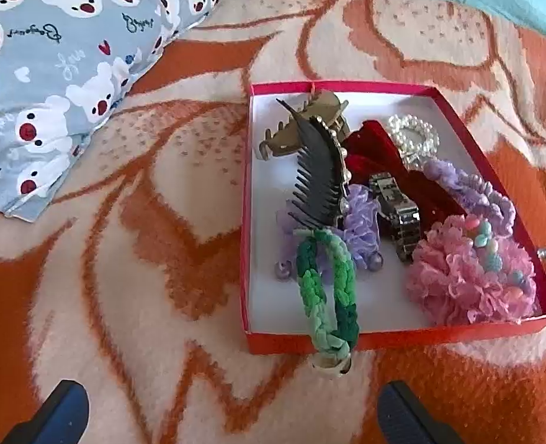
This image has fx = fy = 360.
Which one is deeper in the image, pixel x=143, y=92 or pixel x=136, y=443? Answer: pixel x=143, y=92
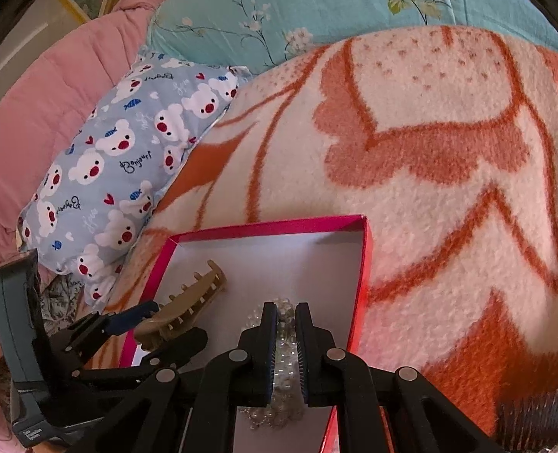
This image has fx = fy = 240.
Which one is deeper in the image, pixel x=283, y=204 or pixel x=252, y=130? Answer: pixel x=252, y=130
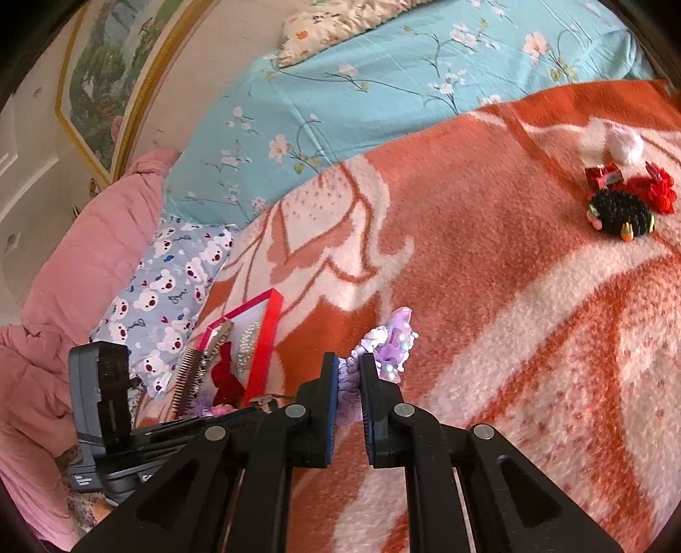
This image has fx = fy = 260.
Which one is deeper in the image, pixel x=413, y=452 or pixel x=513, y=418? Answer: pixel x=513, y=418
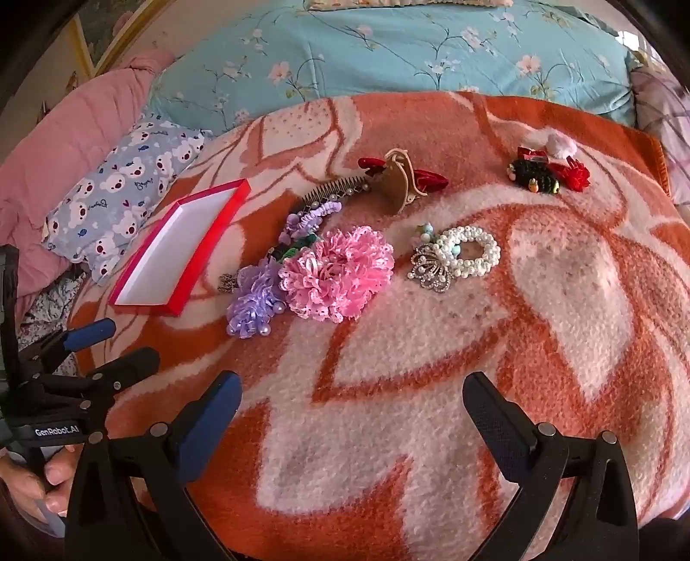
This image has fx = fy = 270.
Which one is deeper in the image, pixel x=128, y=315 or pixel x=502, y=246? Answer: pixel x=128, y=315
